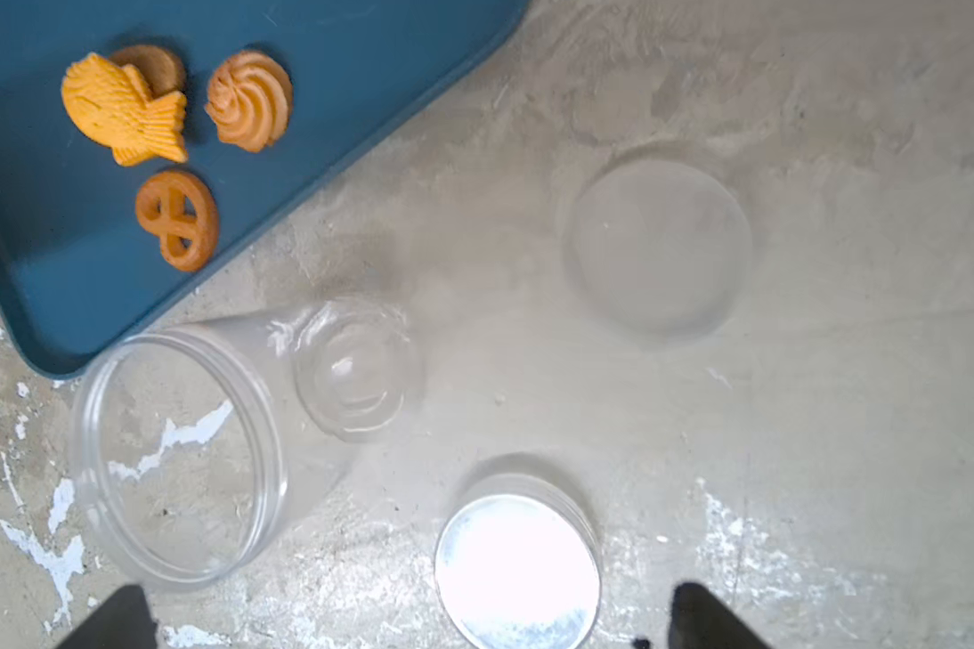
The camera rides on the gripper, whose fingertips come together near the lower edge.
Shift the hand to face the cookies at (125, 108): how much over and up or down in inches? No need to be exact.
5 inches to the left and 1 inch up
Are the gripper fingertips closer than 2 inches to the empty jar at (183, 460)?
Nope
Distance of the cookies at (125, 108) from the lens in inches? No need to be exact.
10 inches
